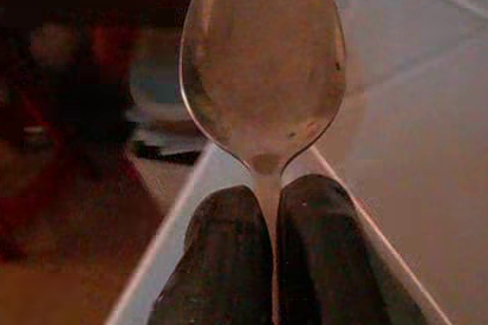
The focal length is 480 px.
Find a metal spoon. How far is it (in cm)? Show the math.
Location: (262, 72)
Edges: (182, 92), (344, 92)
Apparent span = 344 − 182 = 162 px
True span ≈ 4.1 cm
Distance from the camera = focal length × true span / apparent span = 480 × 4.1 / 162 = 12.1 cm
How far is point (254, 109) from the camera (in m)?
0.121
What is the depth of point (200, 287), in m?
0.065
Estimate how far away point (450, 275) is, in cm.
12.8
